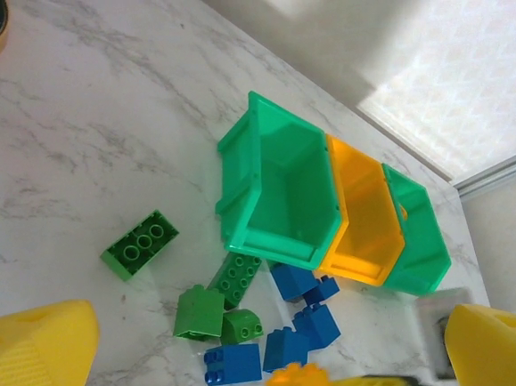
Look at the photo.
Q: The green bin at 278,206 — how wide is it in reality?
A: 13.0 centimeters
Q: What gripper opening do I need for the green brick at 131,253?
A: 3.1 centimeters
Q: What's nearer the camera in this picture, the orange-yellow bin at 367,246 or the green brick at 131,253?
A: the green brick
